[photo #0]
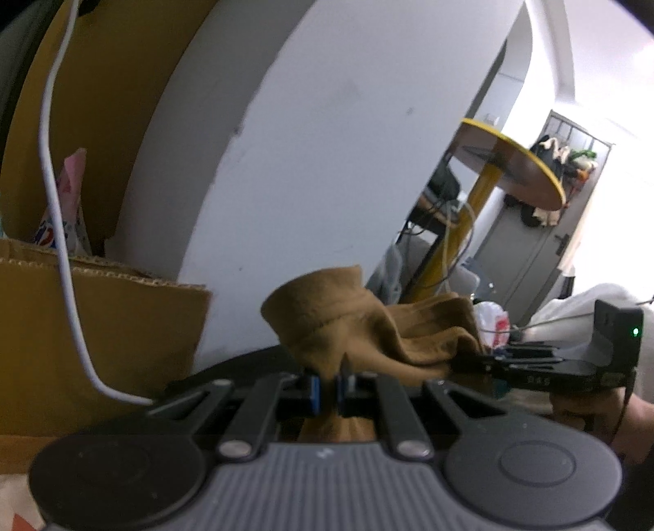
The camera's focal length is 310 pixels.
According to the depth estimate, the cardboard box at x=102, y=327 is 179 millimeters from the camera.
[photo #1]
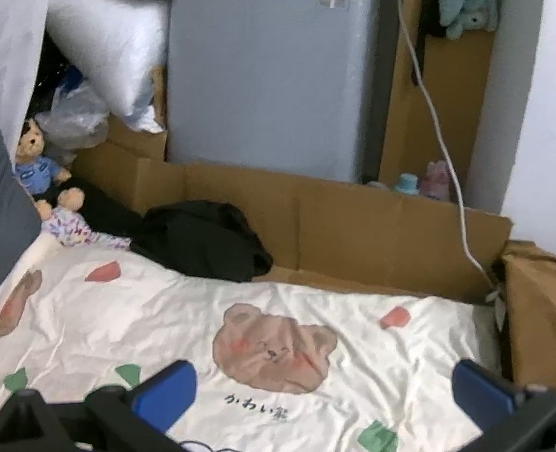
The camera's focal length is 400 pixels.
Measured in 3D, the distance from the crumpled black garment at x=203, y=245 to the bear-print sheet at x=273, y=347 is 288 millimeters.
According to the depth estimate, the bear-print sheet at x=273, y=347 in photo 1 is 649 millimeters from the camera.
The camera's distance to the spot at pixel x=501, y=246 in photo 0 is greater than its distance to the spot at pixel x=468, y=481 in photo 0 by 1989 millimeters.
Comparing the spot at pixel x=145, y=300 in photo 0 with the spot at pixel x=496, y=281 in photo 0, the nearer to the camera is the spot at pixel x=145, y=300 in photo 0.
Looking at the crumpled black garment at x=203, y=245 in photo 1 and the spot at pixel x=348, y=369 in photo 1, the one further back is the crumpled black garment at x=203, y=245 in photo 1.
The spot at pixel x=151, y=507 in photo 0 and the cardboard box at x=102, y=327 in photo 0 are 197 millimeters apart.
